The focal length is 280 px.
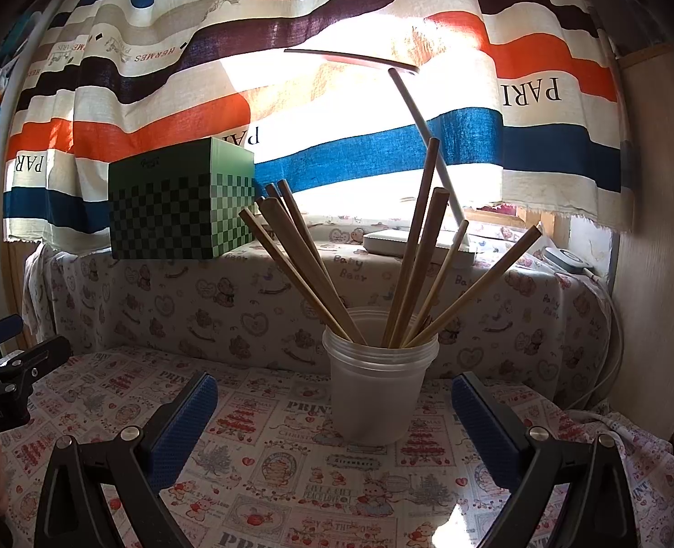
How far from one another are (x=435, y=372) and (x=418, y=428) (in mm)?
95

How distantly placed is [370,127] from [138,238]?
13.50 inches

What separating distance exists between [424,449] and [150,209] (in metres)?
0.38

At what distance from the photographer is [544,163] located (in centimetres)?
26.6

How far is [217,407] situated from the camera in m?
0.25

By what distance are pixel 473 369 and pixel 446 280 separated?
12.5 cm

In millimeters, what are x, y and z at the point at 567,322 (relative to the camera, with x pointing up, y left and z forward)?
(-57, -303, 269)

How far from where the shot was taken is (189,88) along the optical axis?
299mm

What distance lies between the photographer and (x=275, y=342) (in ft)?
1.05

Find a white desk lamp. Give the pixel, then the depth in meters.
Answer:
(387,244), 0.305 meters

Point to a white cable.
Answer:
(610, 373)

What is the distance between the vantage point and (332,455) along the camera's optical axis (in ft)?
0.66

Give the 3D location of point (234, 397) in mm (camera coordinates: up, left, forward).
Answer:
(-134, 113, 270)

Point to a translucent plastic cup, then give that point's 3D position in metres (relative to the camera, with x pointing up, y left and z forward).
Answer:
(375, 390), at (-0.087, -0.029, 0.195)

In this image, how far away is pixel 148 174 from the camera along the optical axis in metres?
0.26

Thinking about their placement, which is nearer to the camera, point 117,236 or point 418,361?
point 418,361

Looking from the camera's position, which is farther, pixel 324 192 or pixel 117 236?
pixel 324 192

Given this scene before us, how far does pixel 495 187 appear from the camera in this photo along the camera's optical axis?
0.25 metres

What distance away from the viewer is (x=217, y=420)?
22.8cm
